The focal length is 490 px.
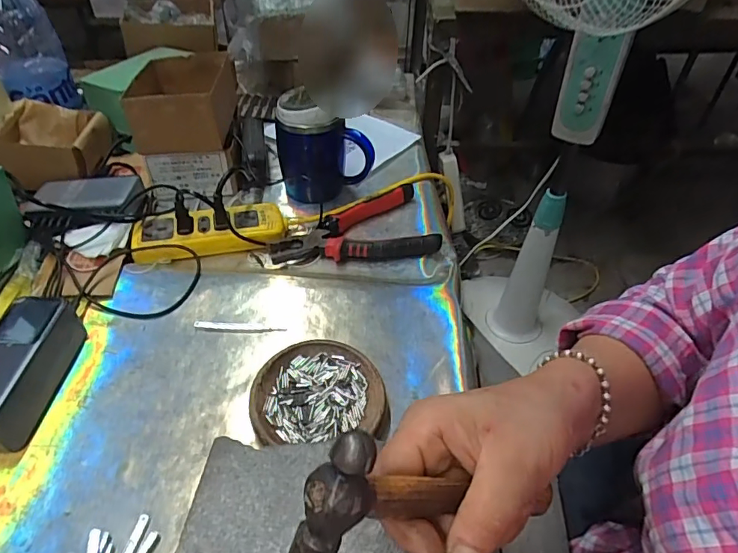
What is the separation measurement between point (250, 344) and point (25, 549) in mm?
228

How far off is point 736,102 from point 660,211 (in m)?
0.49

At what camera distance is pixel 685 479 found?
0.870 ft

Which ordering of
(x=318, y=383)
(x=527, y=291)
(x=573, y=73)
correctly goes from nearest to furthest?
(x=318, y=383) → (x=573, y=73) → (x=527, y=291)

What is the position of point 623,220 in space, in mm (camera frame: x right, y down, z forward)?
(703, -155, 1443)

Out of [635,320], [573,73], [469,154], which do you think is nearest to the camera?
[635,320]

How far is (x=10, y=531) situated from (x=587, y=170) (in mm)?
1407

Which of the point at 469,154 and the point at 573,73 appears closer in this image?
the point at 573,73

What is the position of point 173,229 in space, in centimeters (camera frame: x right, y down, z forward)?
(-22.6, -5.4, 55.2)

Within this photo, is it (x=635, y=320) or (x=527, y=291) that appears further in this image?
(x=527, y=291)

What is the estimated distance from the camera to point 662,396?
341mm

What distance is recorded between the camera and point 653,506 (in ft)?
0.92

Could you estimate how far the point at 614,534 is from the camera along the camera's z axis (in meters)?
0.41

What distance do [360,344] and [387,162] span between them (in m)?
0.34

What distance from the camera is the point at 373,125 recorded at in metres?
0.77

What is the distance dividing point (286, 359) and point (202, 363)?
0.266 ft

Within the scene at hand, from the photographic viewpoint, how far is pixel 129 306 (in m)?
0.49

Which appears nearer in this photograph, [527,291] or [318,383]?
[318,383]

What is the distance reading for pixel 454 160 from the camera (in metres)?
1.08

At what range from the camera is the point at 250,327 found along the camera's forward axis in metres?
0.48

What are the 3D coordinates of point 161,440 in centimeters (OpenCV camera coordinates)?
(-17.2, 13.6, 39.4)

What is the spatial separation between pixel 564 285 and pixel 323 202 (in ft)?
2.71

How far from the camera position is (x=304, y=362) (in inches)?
17.48
